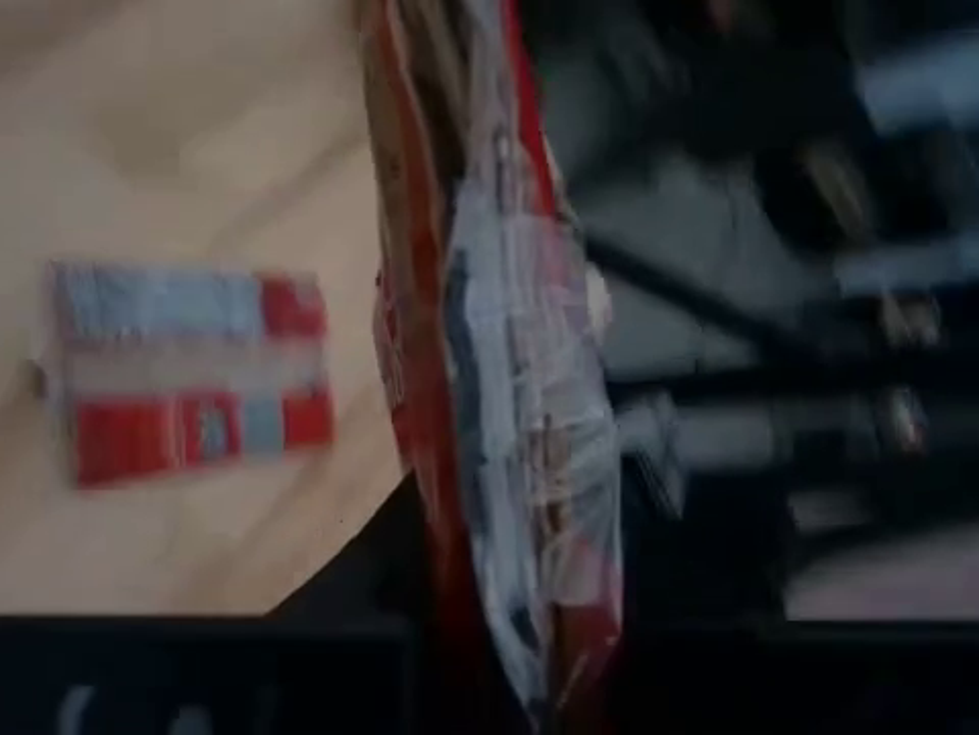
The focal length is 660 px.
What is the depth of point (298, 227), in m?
0.42
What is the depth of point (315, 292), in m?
0.42
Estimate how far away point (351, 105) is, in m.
0.47
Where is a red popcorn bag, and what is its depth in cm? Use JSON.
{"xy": [192, 386], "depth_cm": 33.9}
